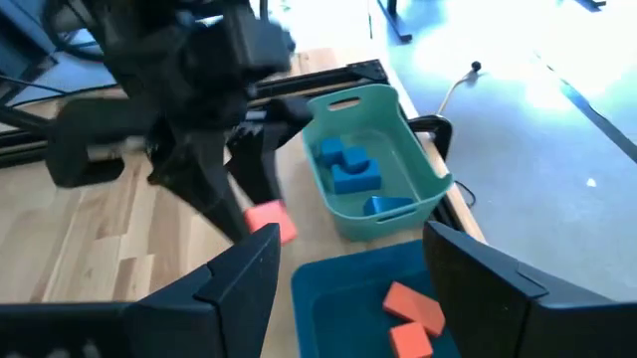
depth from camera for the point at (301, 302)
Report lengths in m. 0.32m
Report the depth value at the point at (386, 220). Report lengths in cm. 35cm
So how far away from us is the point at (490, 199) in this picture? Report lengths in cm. 140cm
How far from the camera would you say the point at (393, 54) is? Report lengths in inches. 84in
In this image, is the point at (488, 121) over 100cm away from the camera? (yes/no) Yes
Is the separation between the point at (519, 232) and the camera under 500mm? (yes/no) No
